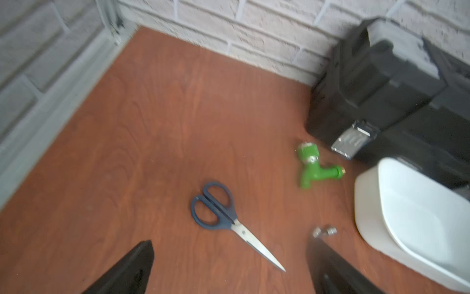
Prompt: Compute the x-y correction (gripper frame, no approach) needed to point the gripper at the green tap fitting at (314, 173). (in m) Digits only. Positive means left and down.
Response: -0.157, 0.089

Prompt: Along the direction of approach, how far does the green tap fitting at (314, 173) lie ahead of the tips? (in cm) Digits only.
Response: 20.0

